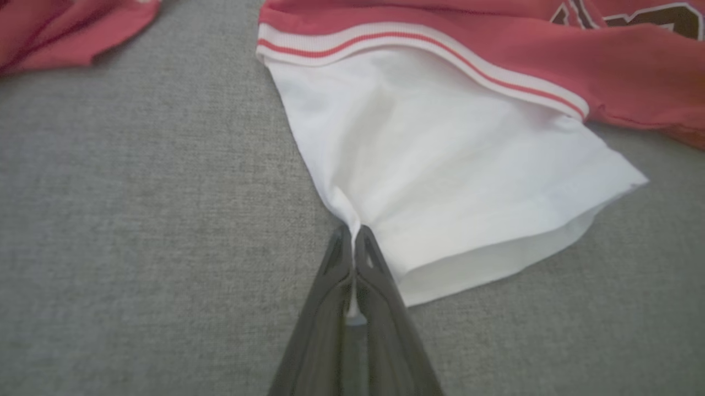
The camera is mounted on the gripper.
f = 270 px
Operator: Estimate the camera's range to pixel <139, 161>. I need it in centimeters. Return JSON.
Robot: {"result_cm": 9.0}
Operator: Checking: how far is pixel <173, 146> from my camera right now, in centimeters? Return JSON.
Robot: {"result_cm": 9.4}
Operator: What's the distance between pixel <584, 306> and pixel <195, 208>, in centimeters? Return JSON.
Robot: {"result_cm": 15.5}
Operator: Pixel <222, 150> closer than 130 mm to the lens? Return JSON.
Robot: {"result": true}
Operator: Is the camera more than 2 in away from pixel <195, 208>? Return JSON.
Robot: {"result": true}
